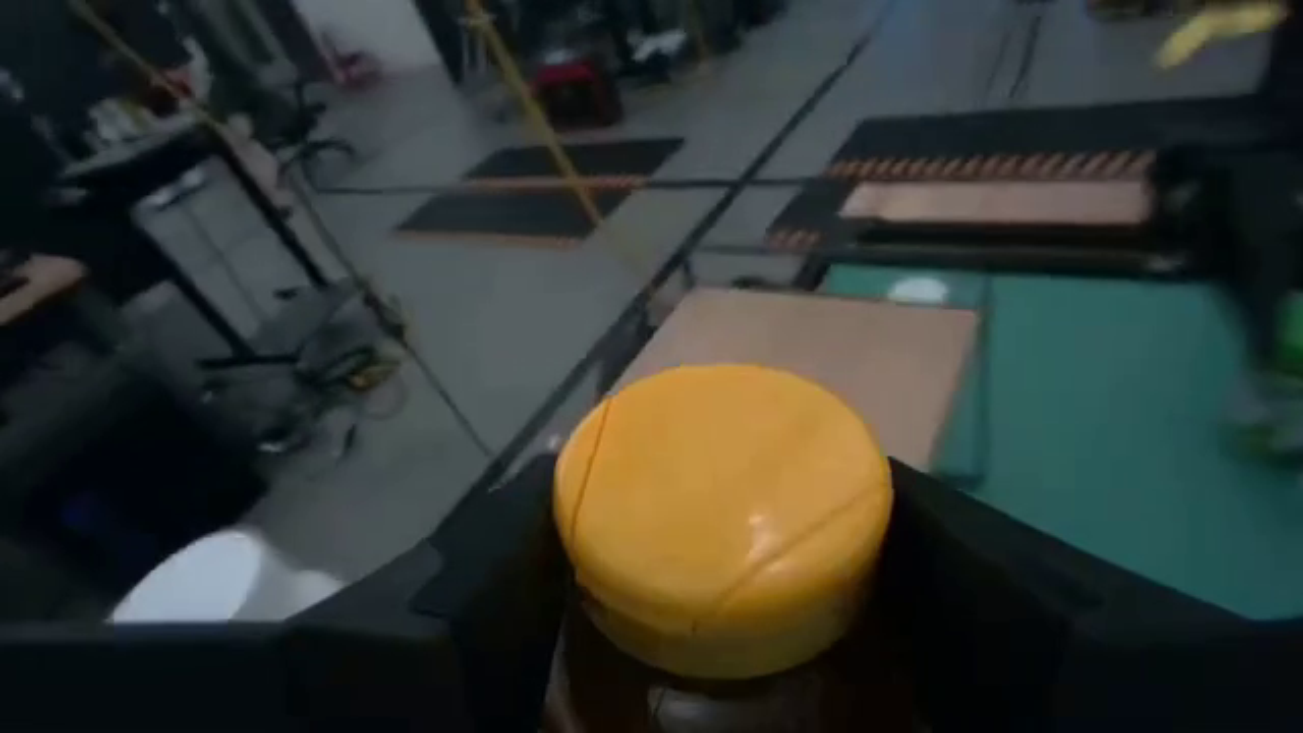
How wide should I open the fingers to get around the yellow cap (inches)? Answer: 1.7 inches
